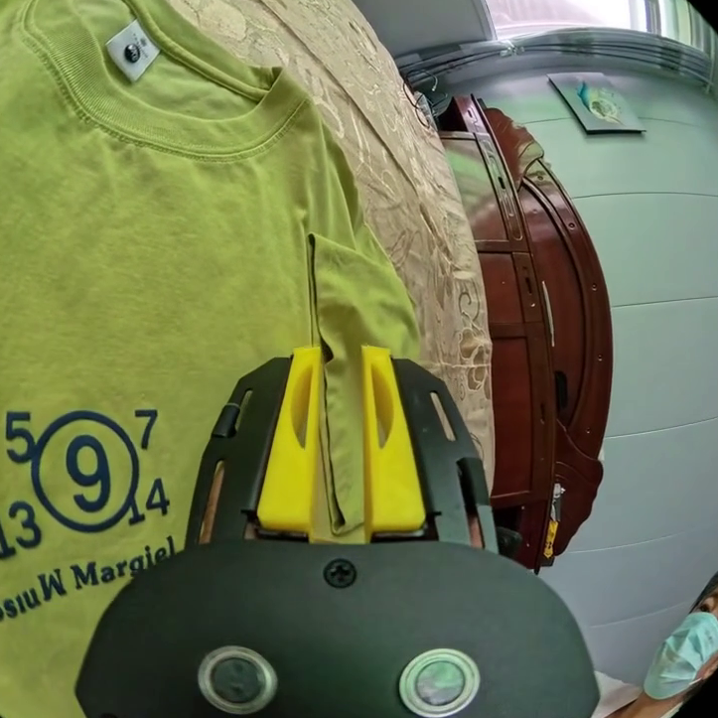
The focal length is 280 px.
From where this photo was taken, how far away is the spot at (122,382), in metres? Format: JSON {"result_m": 0.114}
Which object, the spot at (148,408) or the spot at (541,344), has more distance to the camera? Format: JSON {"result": "spot at (541,344)"}
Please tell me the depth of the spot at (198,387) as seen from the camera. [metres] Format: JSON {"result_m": 0.155}
